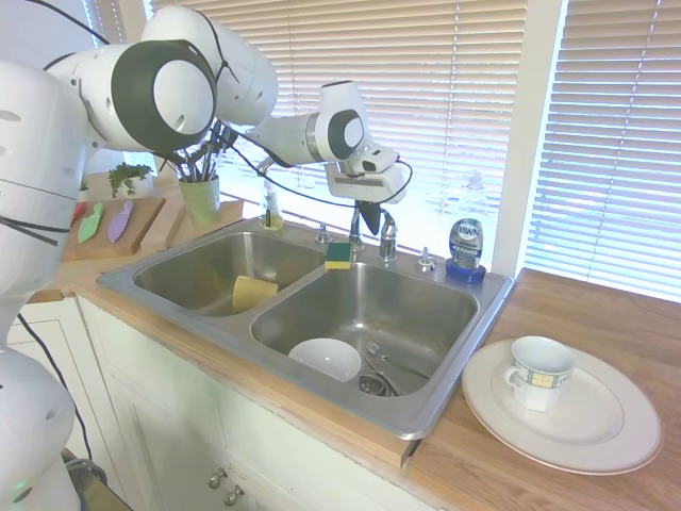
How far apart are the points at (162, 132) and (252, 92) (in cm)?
18.2
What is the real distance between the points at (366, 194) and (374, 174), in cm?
7.0
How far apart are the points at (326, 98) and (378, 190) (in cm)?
21.1
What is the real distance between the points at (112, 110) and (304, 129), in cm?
40.4
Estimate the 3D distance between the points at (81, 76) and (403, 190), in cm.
59.5
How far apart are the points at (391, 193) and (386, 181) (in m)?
0.029
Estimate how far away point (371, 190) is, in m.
0.885
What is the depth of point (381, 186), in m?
0.861
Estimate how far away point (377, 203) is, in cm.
92.8
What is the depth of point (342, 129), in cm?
73.5
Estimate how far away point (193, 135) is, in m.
0.420
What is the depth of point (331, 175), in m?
0.946
